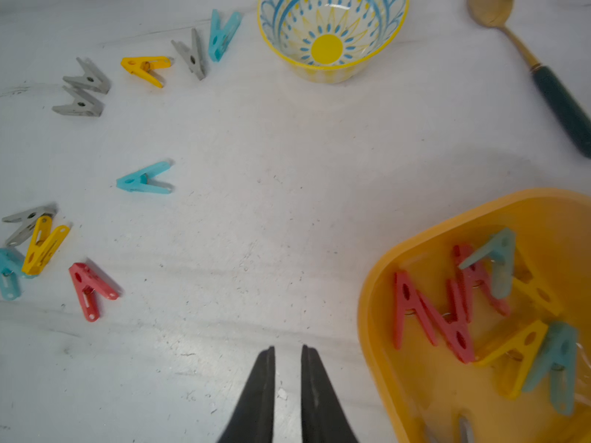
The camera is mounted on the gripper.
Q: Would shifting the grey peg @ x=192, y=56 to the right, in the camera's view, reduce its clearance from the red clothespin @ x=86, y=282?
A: No.
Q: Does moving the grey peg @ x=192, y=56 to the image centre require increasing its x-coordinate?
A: Yes.
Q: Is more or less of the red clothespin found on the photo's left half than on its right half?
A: More.
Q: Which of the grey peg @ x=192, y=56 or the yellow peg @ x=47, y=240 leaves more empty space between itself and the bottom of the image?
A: The grey peg.
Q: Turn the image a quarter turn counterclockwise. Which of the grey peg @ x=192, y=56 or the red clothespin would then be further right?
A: The red clothespin.
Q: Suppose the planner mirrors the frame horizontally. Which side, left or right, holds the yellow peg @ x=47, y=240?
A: Right.
